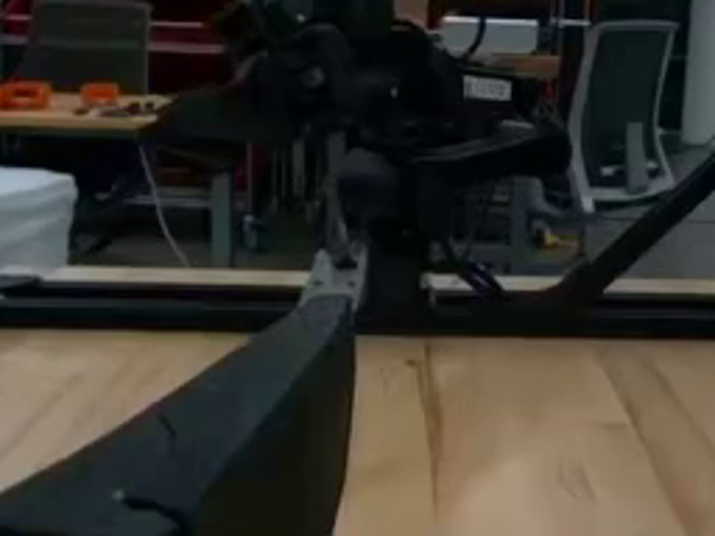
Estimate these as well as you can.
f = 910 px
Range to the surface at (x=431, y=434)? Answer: 60.0 cm
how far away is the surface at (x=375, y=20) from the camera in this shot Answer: 67.1 cm
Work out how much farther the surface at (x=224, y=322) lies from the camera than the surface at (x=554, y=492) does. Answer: 26.4 cm
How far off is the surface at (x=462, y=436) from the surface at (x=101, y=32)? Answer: 321.3 cm
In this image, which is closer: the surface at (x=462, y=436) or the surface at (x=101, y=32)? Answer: the surface at (x=462, y=436)
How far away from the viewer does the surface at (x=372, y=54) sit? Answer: 68.5 cm
